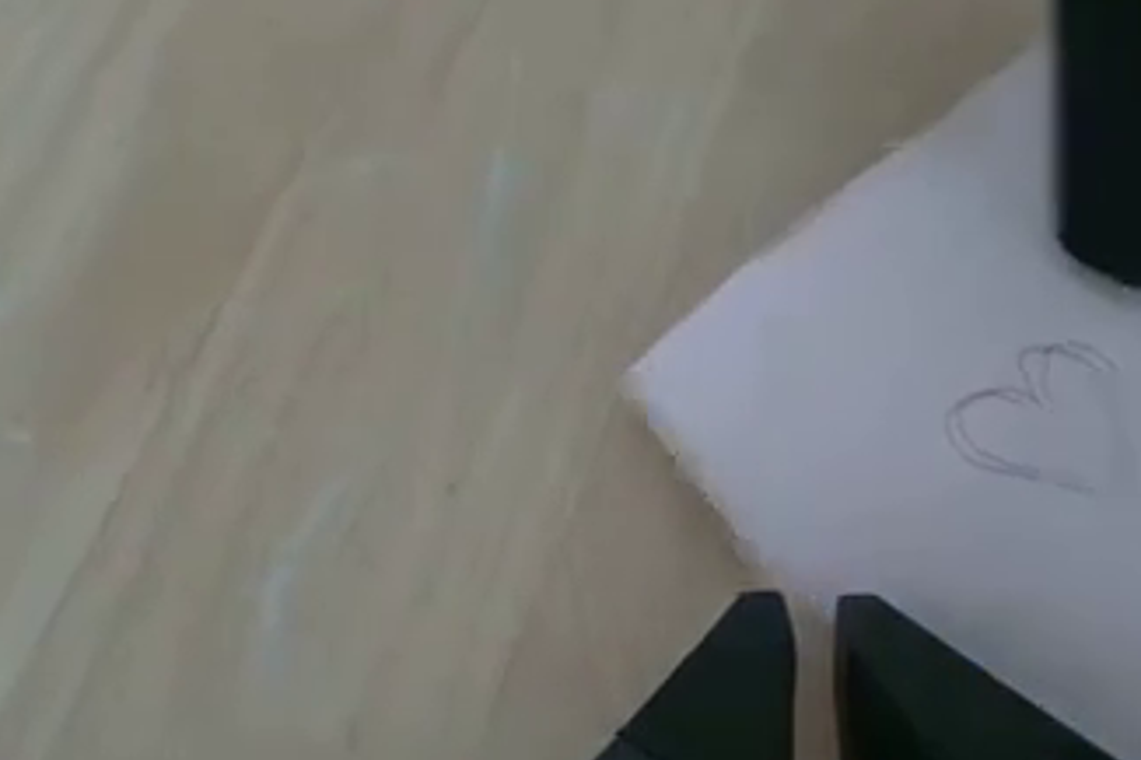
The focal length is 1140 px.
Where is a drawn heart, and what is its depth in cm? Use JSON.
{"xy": [1041, 429], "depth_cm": 11.9}
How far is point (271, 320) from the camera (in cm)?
13.1
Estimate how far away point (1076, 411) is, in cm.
11.9
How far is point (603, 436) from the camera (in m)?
0.13
